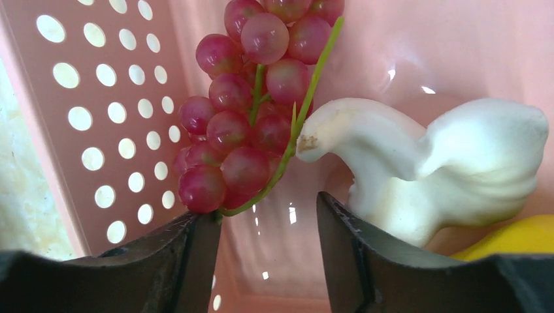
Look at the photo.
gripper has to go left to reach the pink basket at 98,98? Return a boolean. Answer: true
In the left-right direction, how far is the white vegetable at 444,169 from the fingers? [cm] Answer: right: 6.9
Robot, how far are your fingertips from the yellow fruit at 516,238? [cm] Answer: 10.2
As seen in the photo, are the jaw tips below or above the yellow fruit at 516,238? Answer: above
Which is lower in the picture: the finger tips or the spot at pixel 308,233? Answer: the spot at pixel 308,233
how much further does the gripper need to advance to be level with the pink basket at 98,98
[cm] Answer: 0.5
